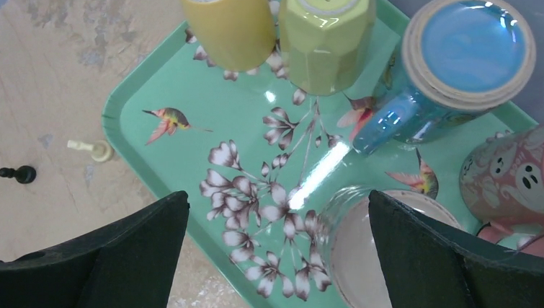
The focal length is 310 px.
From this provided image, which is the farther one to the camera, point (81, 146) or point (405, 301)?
point (81, 146)

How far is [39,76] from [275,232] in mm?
339

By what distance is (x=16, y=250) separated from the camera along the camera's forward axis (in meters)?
0.35

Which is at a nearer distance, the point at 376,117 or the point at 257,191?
the point at 376,117

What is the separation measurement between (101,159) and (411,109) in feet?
1.03

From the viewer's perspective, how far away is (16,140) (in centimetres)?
37.2

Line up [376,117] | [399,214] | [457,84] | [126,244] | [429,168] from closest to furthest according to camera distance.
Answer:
[126,244]
[399,214]
[457,84]
[376,117]
[429,168]

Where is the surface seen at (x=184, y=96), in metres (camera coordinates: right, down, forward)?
(-0.095, -0.063, 0.346)

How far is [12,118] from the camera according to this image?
0.38 metres

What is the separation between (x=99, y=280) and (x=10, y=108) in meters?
0.42

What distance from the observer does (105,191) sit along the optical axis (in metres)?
0.34

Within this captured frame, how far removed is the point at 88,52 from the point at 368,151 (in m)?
0.34

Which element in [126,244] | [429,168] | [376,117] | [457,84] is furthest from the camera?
[429,168]

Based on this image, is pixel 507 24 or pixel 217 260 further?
pixel 217 260

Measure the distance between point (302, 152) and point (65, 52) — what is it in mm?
311

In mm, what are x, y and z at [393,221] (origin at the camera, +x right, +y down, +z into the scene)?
(46, 26, 117)

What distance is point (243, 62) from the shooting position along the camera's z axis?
1.061ft

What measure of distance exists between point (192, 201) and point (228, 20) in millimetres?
178

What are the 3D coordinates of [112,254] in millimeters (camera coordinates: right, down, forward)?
(-42, 26, 82)

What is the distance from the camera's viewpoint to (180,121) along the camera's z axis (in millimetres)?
342

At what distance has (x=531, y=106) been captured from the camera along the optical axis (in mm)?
291

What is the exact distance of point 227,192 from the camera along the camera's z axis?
32.2cm

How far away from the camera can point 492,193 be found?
0.24 m
